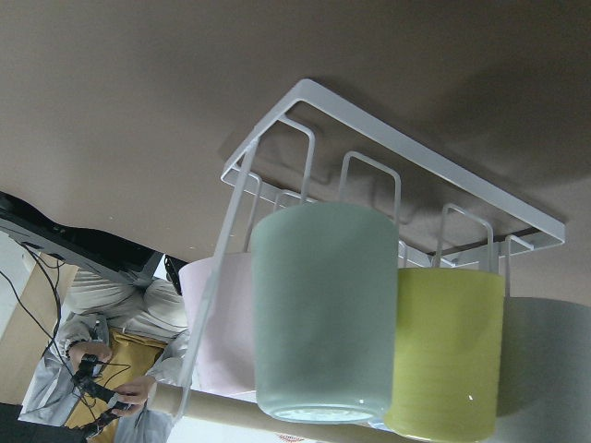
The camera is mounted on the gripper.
[INFO] distance from camera to the point at x=237, y=27: 0.209 m.
[INFO] the point at x=567, y=241 or the point at x=492, y=306 farther away: The point at x=567, y=241.
[INFO] distance between the point at x=366, y=93 and the point at x=301, y=243: 0.098 m.
